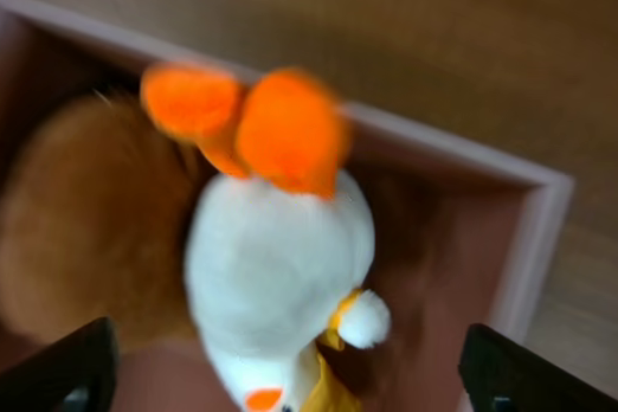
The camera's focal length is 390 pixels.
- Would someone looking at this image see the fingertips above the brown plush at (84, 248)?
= no
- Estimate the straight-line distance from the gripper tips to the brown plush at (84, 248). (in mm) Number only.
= 87
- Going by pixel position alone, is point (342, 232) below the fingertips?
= no
